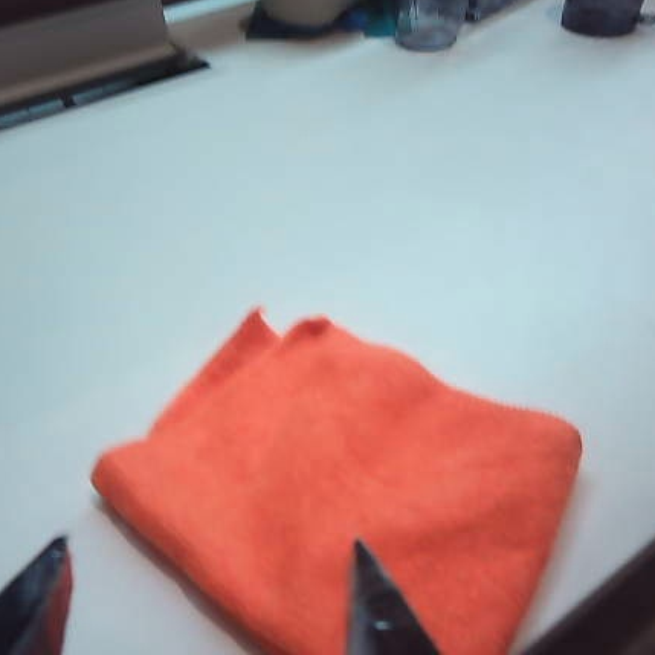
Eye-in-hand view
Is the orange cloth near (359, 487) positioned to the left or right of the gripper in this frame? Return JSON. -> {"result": "right"}
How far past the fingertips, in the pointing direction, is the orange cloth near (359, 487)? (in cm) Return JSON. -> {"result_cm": 15.6}
